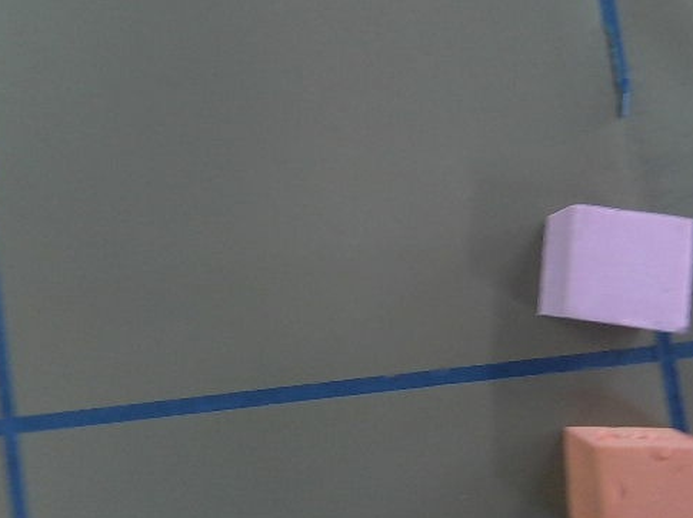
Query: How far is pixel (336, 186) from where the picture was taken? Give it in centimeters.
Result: 38.4 centimetres.
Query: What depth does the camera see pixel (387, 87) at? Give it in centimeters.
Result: 38.5 centimetres.
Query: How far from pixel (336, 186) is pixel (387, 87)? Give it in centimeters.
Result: 6.5 centimetres.
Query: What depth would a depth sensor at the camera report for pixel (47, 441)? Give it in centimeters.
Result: 38.6 centimetres.
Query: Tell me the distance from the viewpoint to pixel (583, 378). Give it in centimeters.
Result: 37.2 centimetres.
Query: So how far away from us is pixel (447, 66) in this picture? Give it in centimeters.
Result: 38.4 centimetres.
